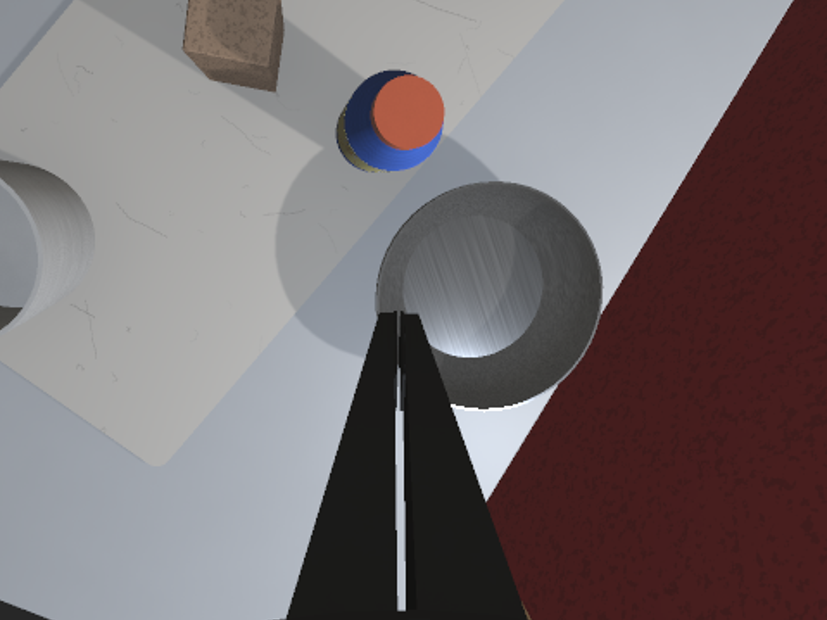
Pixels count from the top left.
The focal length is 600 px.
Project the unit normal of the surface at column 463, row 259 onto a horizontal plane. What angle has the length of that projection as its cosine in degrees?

90

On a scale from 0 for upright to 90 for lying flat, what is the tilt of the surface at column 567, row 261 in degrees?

35

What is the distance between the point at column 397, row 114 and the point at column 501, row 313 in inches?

7.5

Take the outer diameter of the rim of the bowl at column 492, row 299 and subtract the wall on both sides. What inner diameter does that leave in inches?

5.4

